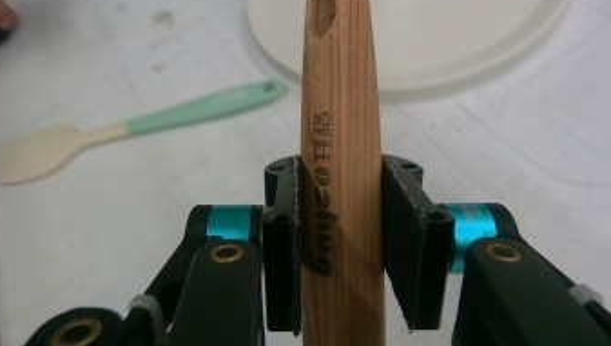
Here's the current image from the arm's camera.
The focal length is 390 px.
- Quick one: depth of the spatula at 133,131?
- 25.5 cm
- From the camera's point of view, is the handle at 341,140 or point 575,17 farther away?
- Point 575,17
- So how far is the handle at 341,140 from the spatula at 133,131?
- 20.5 cm
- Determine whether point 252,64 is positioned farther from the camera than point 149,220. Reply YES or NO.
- YES
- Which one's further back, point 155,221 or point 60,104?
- Point 60,104
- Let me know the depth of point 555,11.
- 21.3 cm
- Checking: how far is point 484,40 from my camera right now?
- 21.5 cm
